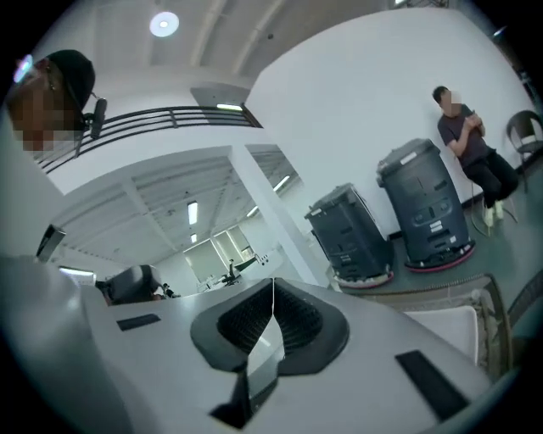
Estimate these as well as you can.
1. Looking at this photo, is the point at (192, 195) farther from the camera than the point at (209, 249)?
no
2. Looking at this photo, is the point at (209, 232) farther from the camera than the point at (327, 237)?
yes
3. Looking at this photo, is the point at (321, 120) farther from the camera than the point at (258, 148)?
no
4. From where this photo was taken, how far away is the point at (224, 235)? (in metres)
about 6.12 meters
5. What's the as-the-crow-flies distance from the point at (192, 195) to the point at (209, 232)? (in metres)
about 3.41 meters
